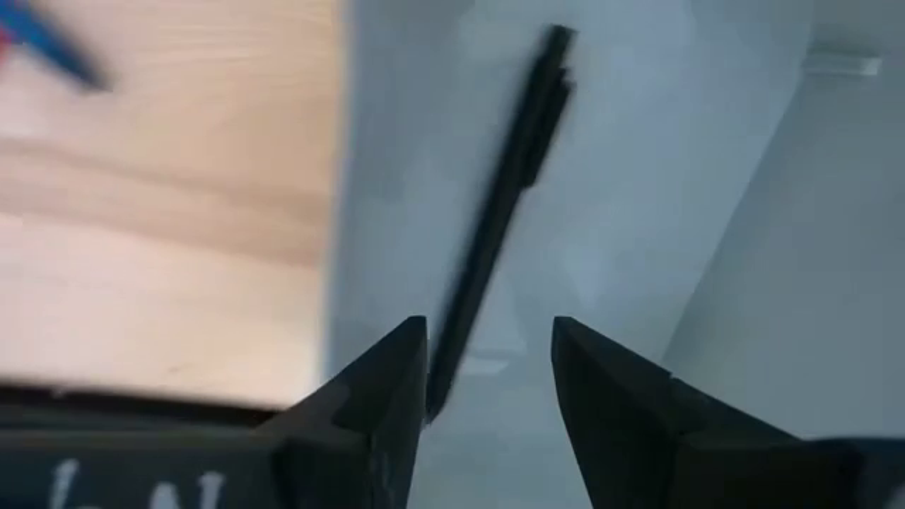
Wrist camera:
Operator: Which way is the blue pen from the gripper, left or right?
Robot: left
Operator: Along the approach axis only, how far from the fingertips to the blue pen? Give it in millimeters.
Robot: 31 mm
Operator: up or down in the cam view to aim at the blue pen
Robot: up
